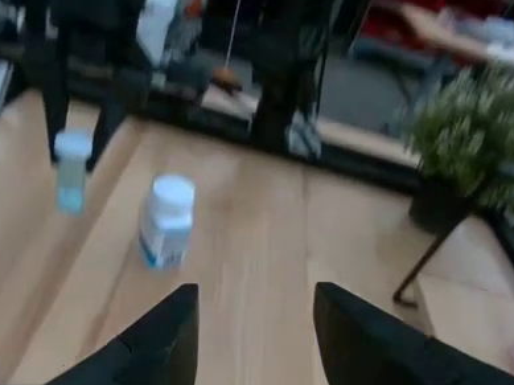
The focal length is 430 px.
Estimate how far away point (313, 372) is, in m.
0.374
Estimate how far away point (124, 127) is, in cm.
60.9
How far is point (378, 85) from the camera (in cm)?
356.6
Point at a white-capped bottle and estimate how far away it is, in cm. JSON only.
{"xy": [73, 142], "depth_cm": 31.5}
